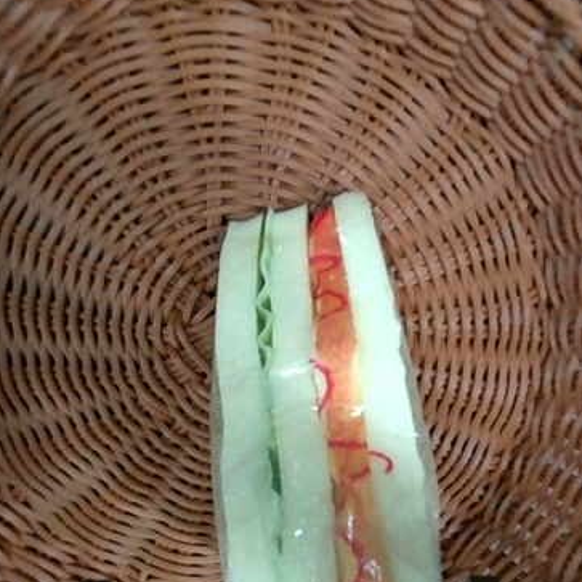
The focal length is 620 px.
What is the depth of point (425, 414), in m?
0.221
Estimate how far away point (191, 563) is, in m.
0.235
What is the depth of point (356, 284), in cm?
17.4
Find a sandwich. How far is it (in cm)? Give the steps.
Pixel: (326, 480)
Endpoints: (214, 468), (432, 453)
Span in pixels = sqrt((432 - 214)^2 + (468 - 453)^2) = 219 px
Physical span ≈ 5.4 cm
Distance from the camera = focal length * physical span / span in pixels = 620 * 5.4 / 219 = 15.3 cm
